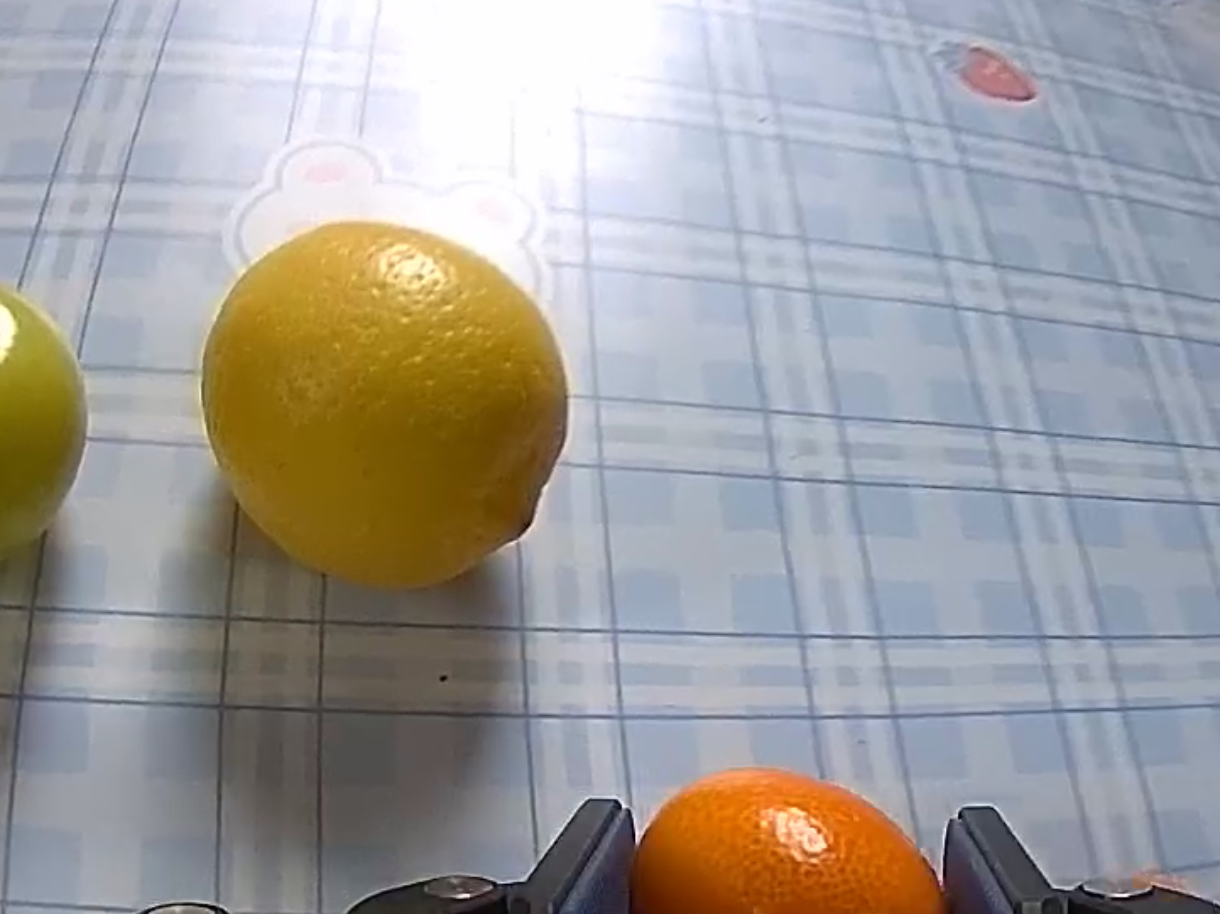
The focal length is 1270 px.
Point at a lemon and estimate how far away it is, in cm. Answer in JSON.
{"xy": [382, 404], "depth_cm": 17.1}
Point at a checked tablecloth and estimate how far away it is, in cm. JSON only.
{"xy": [979, 404], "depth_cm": 27.7}
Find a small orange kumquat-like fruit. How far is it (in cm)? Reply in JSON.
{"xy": [793, 911], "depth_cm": 12.7}
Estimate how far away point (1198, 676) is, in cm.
25.8
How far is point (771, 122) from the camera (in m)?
0.31
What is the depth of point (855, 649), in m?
0.23
